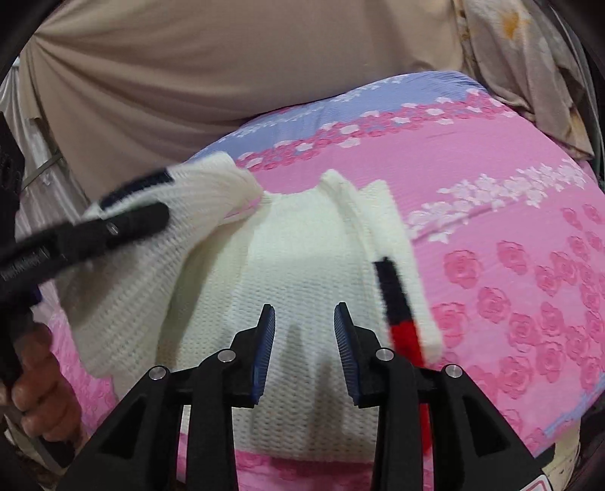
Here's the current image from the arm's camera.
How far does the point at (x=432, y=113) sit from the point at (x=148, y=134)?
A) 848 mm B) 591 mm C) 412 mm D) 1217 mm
A
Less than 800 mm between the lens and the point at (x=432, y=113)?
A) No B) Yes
B
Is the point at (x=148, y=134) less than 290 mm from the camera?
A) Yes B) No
B
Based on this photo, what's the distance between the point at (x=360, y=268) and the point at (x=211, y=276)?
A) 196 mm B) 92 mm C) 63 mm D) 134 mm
D
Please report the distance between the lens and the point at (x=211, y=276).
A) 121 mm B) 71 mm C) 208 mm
C
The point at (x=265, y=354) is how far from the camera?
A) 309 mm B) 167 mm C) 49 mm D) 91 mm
D
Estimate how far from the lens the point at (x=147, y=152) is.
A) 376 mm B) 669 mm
B
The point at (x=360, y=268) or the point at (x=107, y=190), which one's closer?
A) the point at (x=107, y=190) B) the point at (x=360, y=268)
B
